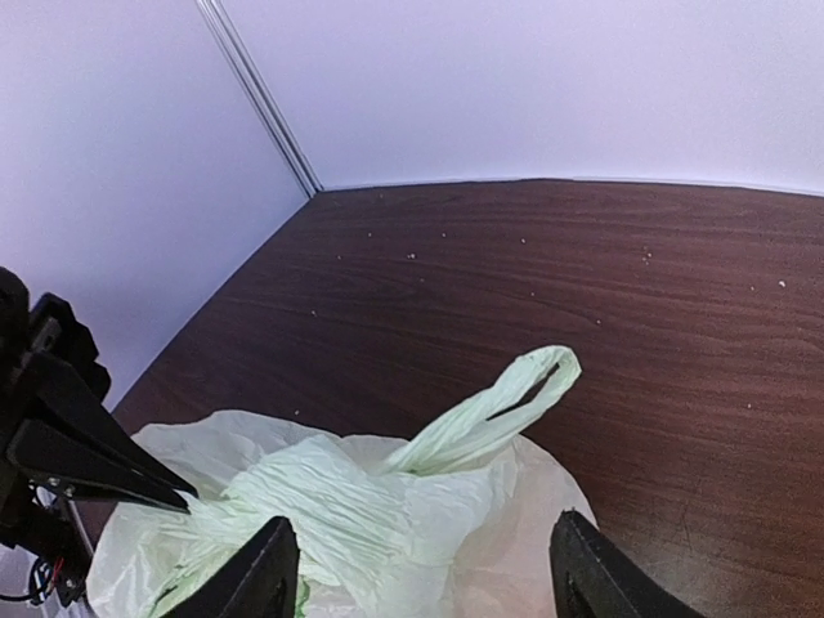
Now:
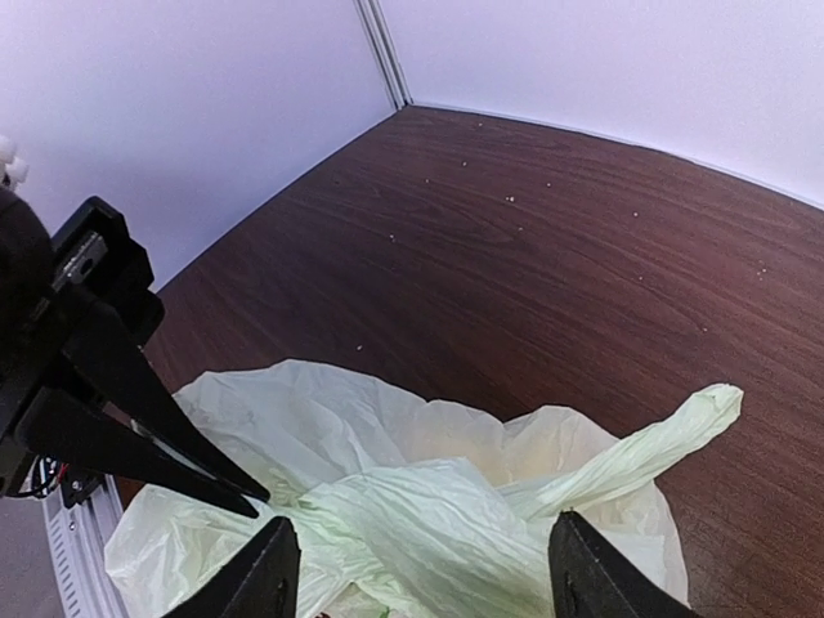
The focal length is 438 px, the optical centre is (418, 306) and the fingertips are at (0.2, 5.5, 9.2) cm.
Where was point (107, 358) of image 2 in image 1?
[67, 398]
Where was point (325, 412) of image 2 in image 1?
[241, 439]
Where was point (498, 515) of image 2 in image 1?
[344, 469]
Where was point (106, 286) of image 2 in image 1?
[63, 356]
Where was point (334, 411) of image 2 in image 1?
[248, 438]
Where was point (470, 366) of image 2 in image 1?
[389, 405]
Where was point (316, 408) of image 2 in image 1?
[234, 438]
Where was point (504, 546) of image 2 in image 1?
[350, 491]
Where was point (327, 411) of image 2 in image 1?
[243, 438]
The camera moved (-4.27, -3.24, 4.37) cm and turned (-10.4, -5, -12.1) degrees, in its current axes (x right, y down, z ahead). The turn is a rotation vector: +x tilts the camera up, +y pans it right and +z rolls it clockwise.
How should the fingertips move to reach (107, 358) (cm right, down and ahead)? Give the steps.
Match in image 1: (67, 398)
Lens distortion: significant, but it mostly cancels in the depth
Without the rotation = (67, 398) rotated by (10.4, 5, 12.1) degrees = (125, 248)
Shift in y = 248 - 358 = -110 px
Pixels from centre = 248 - 306 = -58 px
Depth = (focal length * move down - pixels from centre * move ahead) / shift = (438 * (-3.24) - (-58) * 4.37) / (-110) = (-1419.12 - (-253.46)) / (-110) = -1165.66 / (-110) = 10.6 cm
Right of the camera: about -9.2 cm
Down from the camera: about 1.5 cm
Offset = (right, down, depth) - fingertips = (-9.2, 1.5, 10.6) - (0.2, 5.5, 9.2) = (-9.4, -4.0, 1.4) cm
Is that point where the fingertips would close? no
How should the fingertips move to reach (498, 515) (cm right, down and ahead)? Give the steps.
Match in image 1: (344, 469)
Lens distortion: significant, but it mostly cancels in the depth
Without the rotation = (344, 469) rotated by (10.4, 5, 12.1) degrees = (363, 369)
Shift in y = 369 - 515 = -146 px
Pixels from centre = 369 - 306 = 63 px
Depth = (focal length * move down - pixels from centre * move ahead) / shift = (438 * (-3.24) - 63 * 4.37) / (-146) = (-1419.12 - 275.31) / (-146) = -1694.43 / (-146) = 11.6 cm
Right of the camera: about 2.3 cm
Down from the camera: about 6.1 cm
Offset = (right, down, depth) - fingertips = (2.3, 6.1, 11.6) - (0.2, 5.5, 9.2) = (2.1, 0.6, 2.4) cm
Is that point where the fingertips would close? no
